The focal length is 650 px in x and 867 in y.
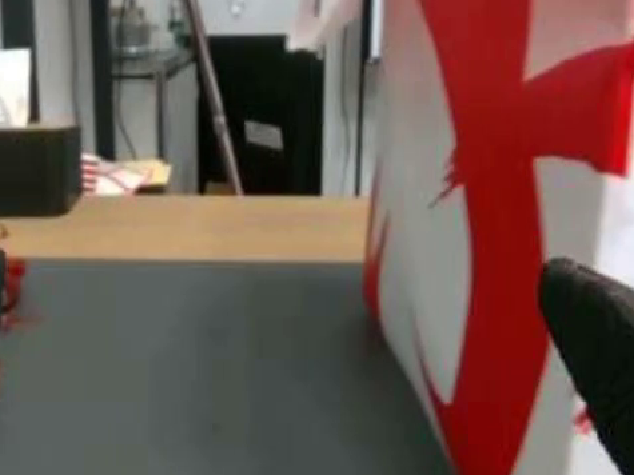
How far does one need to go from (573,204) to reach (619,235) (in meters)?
0.02

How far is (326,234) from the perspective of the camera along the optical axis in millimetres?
693

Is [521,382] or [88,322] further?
[88,322]

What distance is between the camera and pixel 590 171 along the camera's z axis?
0.714 feet

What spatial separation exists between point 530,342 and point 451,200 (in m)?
0.07

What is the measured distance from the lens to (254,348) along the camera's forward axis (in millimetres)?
447

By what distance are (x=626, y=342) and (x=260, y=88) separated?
8.794 feet

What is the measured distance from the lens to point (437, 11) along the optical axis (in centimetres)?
32.1

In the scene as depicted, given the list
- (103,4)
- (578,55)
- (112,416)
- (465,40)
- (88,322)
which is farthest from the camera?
(103,4)

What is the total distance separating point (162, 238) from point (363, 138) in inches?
85.82

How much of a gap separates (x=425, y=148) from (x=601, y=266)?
0.14 metres

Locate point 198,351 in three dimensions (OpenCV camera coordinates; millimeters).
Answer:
(-84, 60, 443)

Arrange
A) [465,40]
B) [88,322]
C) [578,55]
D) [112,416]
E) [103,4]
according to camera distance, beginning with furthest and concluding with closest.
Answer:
[103,4]
[88,322]
[112,416]
[465,40]
[578,55]

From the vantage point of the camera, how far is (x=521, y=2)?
24.8 cm

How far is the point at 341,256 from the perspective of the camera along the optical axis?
62.3cm

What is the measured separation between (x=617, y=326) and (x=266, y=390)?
306 millimetres

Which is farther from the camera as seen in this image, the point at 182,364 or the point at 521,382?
the point at 182,364

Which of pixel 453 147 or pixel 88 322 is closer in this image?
pixel 453 147

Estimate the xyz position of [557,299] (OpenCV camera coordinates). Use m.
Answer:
(0.044, 0.009, 0.128)

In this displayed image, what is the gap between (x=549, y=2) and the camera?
233mm

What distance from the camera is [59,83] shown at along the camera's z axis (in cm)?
121.5

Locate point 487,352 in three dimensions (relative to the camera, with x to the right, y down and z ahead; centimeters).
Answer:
(6.9, 3.6, 28.2)

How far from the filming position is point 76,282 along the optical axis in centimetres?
54.4
